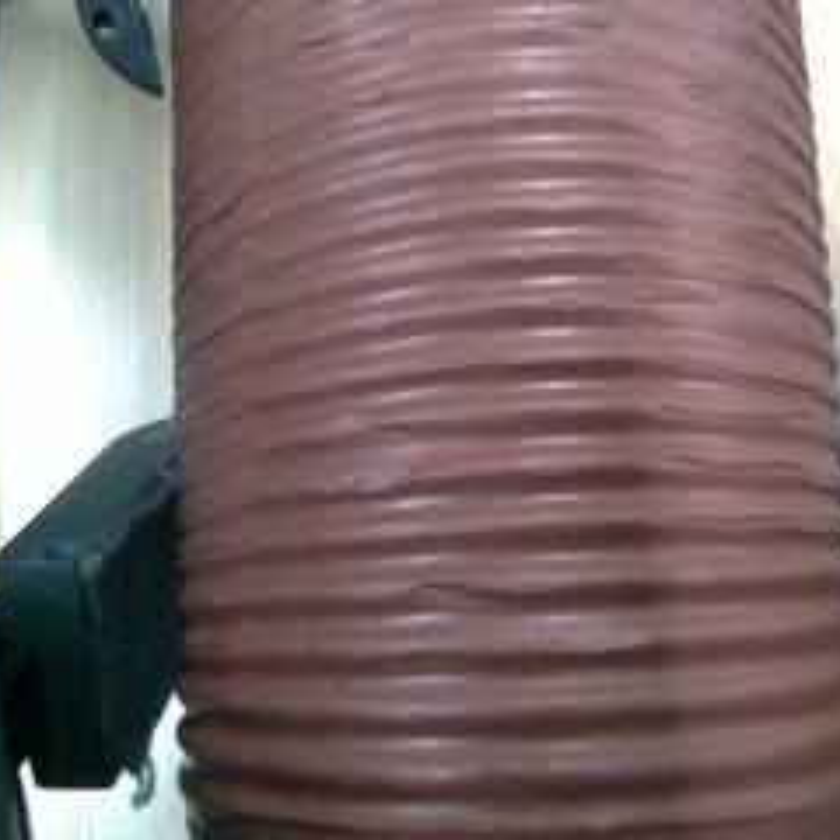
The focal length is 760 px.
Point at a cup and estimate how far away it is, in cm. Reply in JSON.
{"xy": [505, 404], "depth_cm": 5.7}
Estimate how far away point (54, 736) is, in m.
0.070
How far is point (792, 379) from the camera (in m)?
0.067
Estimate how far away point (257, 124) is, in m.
0.067
